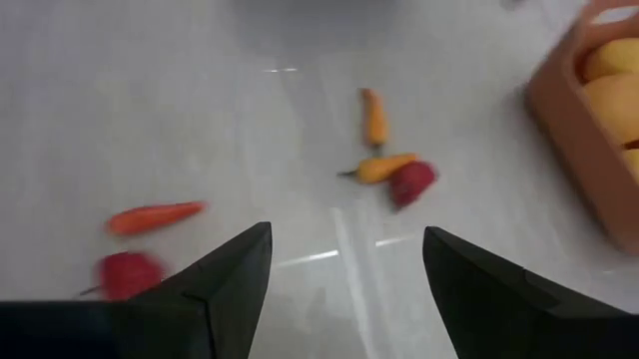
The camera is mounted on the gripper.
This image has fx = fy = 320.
The estimated distance from the red chili at 155,216 to the surface at 362,106 is 179 mm.
In the depth comparison of the surface at 265,230 and the surface at 331,107, the closer one is the surface at 265,230.
The real-world distance between the berry at 126,271 and the surface at 161,132 is approximately 105 mm.
Comparing how far the surface at 417,166 and the red chili at 155,216 are from the camera, the nearer is the red chili at 155,216.
From the look of it, the berry at 126,271 is 183 mm from the camera.
